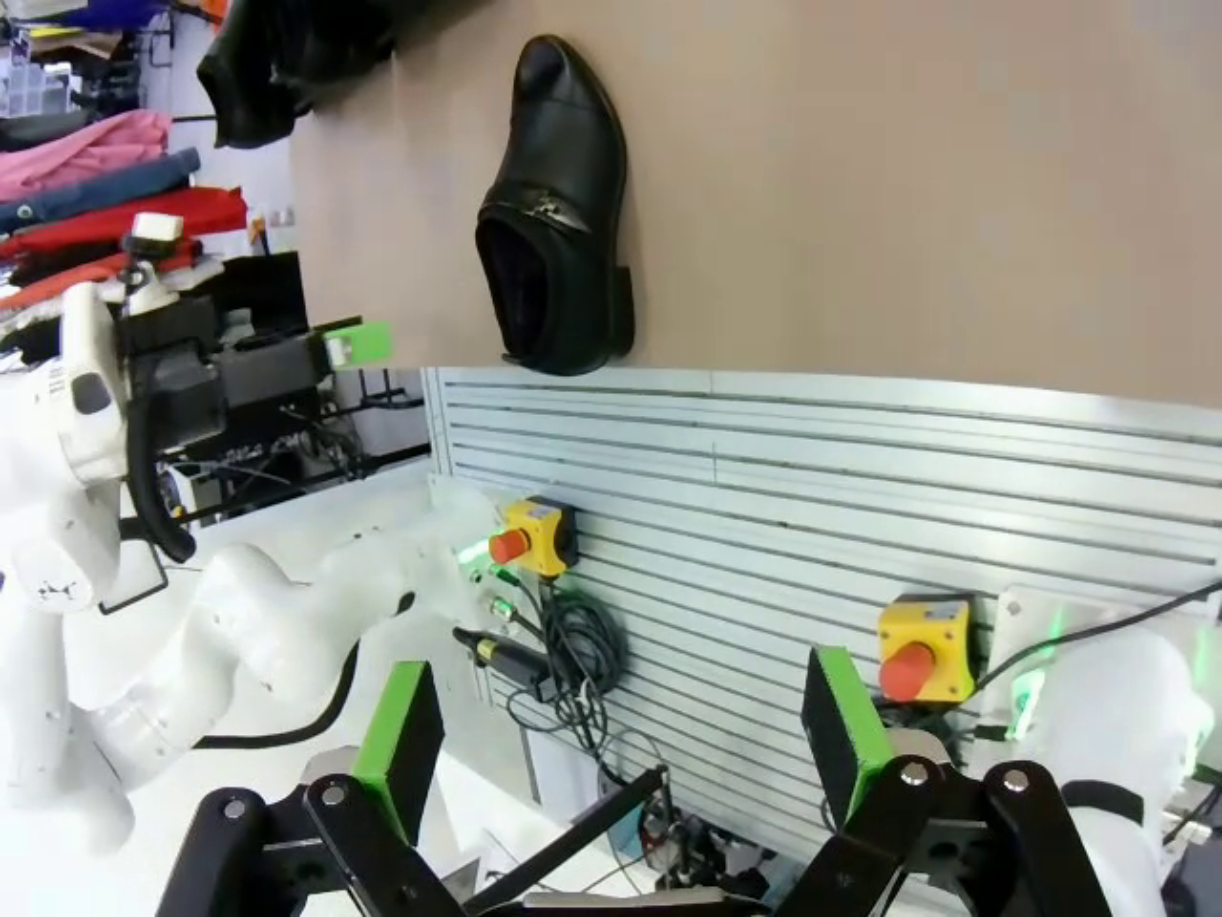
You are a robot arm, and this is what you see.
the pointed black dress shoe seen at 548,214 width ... 0.10 meters.
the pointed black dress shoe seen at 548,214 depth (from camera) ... 0.46 meters.
